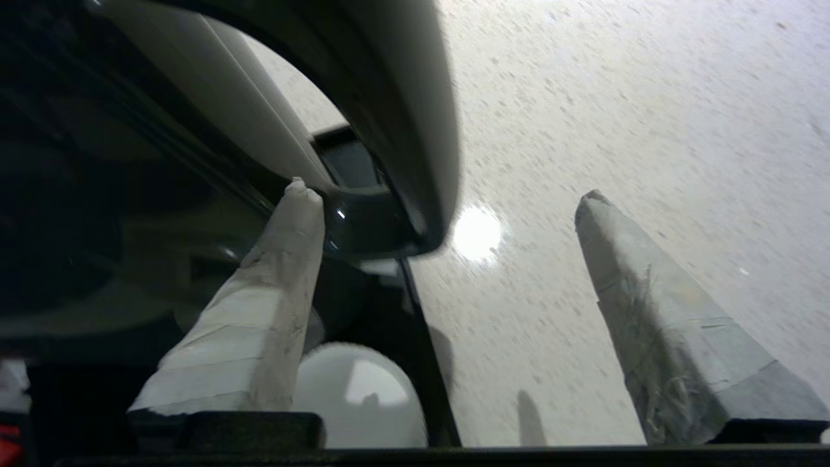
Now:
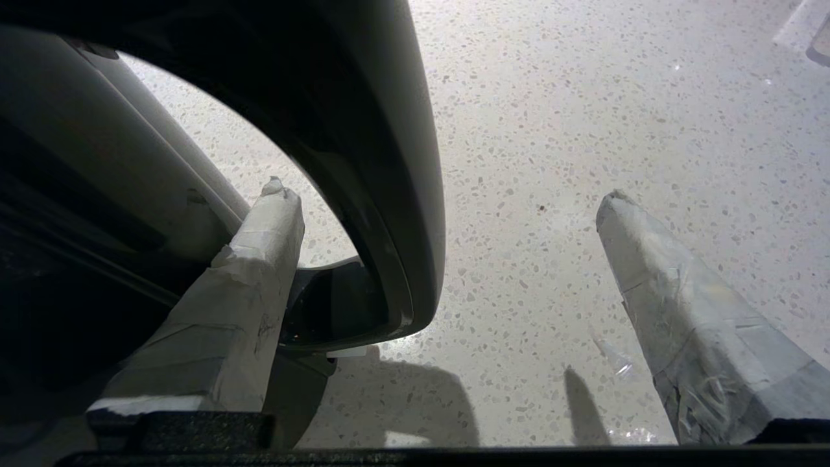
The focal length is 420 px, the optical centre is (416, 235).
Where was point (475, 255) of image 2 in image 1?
[727, 50]
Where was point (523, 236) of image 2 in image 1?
[772, 42]
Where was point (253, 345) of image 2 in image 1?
on the gripper
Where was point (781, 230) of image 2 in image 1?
out of view
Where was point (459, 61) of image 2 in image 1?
out of view
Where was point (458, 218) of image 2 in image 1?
[716, 22]
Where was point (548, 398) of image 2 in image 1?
[774, 149]
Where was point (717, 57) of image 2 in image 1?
out of view
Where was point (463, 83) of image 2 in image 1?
out of view
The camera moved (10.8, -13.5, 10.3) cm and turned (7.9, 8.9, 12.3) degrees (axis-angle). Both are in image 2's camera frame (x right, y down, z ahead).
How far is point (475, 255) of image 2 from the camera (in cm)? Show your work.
Match in image 1: (727, 50)
Lens distortion: small
With the camera's turn undone = (727, 50) rotated by (-7.9, -8.9, -12.3) degrees = (590, 81)
Disparity in y = 81 - 255 = -174 px
Pixels from centre = 81 - 235 = -154 px
Depth = (focal length * move down - pixels from centre * move ahead) / disparity = (420 * (-13.5) - (-154) * 10.3) / (-174) = (-5670 - (-1586.2)) / (-174) = -4083.8 / (-174) = 23.5 cm
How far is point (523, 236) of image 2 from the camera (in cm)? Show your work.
Match in image 1: (772, 42)
Lens distortion: small
With the camera's turn undone = (772, 42) rotated by (-7.9, -8.9, -12.3) degrees = (622, 70)
Disparity in y = 70 - 236 = -166 px
Pixels from centre = 70 - 235 = -165 px
Depth = (focal length * move down - pixels from centre * move ahead) / disparity = (420 * (-13.5) - (-165) * 10.3) / (-166) = (-5670 - (-1699.5)) / (-166) = -3970.5 / (-166) = 23.9 cm
